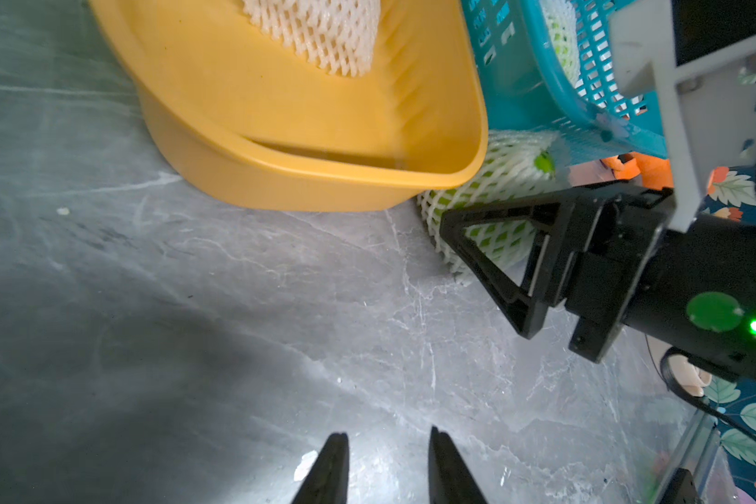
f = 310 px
<question>Tell me which way, left or right, the TCP should go for the blue basket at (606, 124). Reply in plain English.</question>
<answer>Should be right.</answer>
<question>Which way, up or down in the wrist camera picture, should the jaws move so they point straight at the blue basket? Reply in plain English.</question>
<answer>Up.</answer>
<question>The blue basket — how far ahead of the fingertips along the approach axis? Give it in mm. Reply in plain English.</question>
<answer>About 127mm, forward only.</answer>
<question>How should the TCP move vertically in its camera image, up or down, to point straight at the yellow tub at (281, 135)? Reply in plain English.</question>
<answer>Looks like up.</answer>
<question>The yellow tub, relative to the gripper: left side or right side? Reply in plain English.</question>
<answer>That's left.</answer>
